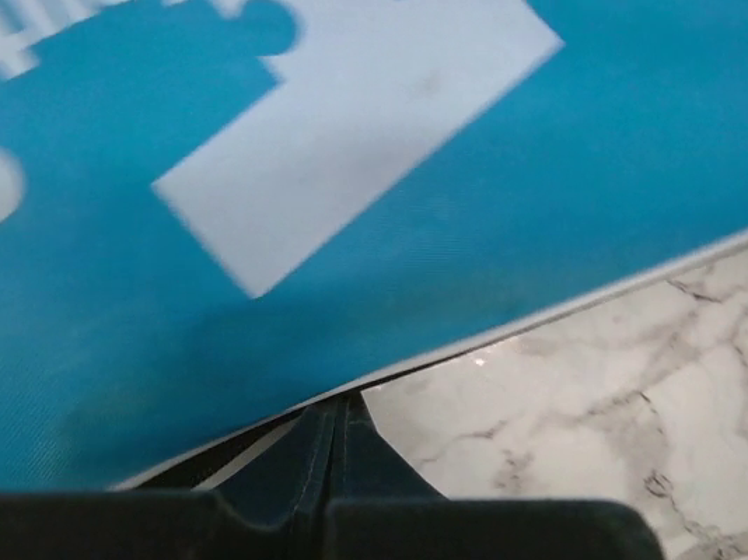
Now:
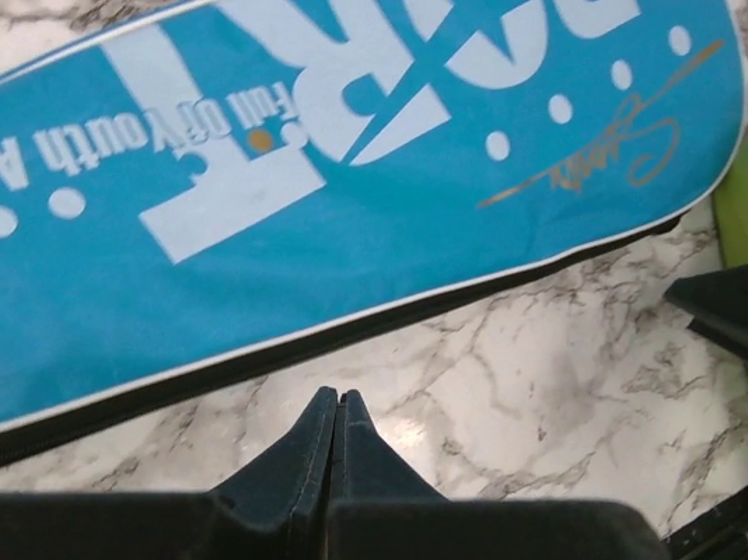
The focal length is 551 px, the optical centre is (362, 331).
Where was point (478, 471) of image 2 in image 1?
[687, 525]
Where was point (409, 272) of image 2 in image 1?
[713, 188]
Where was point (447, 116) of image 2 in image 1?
out of view
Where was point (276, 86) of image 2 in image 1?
out of view
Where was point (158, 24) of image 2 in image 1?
out of view
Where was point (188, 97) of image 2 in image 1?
out of view
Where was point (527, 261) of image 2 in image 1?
out of view
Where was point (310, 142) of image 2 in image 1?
out of view
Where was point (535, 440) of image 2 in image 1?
out of view
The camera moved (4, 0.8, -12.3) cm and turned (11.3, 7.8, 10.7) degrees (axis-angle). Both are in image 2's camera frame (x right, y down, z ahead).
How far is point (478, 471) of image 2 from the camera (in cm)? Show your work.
In image 1: (687, 525)
Lens distortion: small
Without the rotation = (687, 525) rotated by (-11.3, -7.8, -10.7) degrees = (654, 577)
Shift in x = 654 - 478 = 176 px
Pixels from centre = 654 - 362 = 292 px
Depth = (focal length · move right - pixels from centre · move ahead) / shift = (551 · 4 - 292 · (-12.3)) / 176 = (2204 - (-3591.6)) / 176 = 5795.6 / 176 = 32.9 cm
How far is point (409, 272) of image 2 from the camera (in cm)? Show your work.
In image 1: (713, 188)
Lens distortion: small
Without the rotation = (713, 188) rotated by (-11.3, -7.8, -10.7) degrees = (586, 256)
Shift in x = 586 - 409 = 177 px
Pixels from centre = 586 - 362 = 224 px
Depth = (focal length · move right - pixels from centre · move ahead) / shift = (551 · 4 - 224 · (-12.3)) / 177 = (2204 - (-2755.2)) / 177 = 4959.2 / 177 = 28.0 cm
